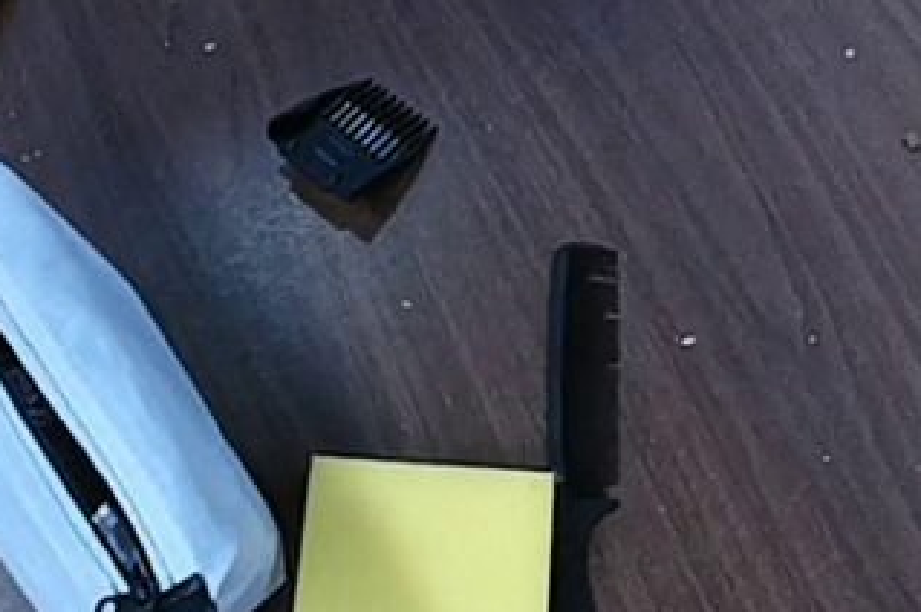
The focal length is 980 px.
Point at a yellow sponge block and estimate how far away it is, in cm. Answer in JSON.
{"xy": [422, 564], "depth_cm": 32.5}
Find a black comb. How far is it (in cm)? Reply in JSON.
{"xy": [345, 140], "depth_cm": 40.4}
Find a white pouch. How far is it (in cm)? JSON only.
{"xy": [56, 408], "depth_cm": 28.3}
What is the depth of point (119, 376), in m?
0.29
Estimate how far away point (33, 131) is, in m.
0.43
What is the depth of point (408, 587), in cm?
32.3
